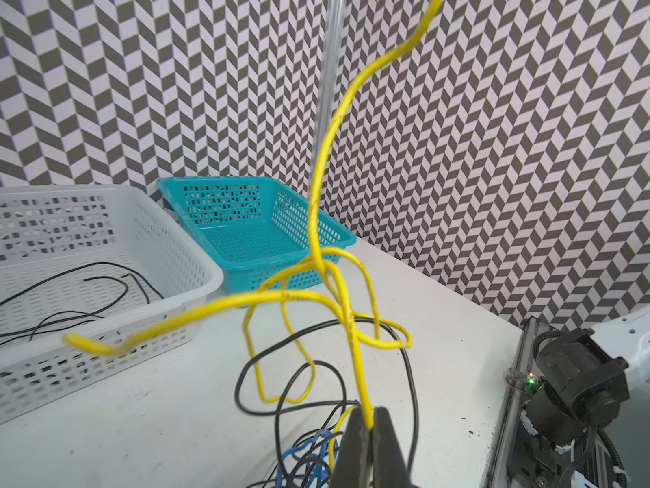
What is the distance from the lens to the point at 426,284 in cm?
62.9

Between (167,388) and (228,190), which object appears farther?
(228,190)

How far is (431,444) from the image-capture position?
31.3 cm

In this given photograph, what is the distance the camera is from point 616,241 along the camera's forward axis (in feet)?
1.395

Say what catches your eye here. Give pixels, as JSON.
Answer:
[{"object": "yellow cable", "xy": [315, 202]}]

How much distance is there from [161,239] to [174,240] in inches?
1.95

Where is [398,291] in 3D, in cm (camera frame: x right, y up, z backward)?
(17.1, -10.2, -59.7)

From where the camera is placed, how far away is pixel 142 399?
34.3 centimetres

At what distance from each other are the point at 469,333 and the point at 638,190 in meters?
0.364

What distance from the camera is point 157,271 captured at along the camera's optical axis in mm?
510

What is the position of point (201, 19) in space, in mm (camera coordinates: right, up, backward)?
(-223, 387, -578)

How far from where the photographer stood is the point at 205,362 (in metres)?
0.393

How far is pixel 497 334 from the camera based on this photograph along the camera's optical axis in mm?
499

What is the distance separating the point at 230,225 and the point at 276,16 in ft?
1.495

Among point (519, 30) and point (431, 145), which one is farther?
point (431, 145)

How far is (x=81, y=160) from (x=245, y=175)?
12.09 inches

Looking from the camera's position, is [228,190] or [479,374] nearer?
[479,374]

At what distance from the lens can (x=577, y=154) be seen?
1.485 ft
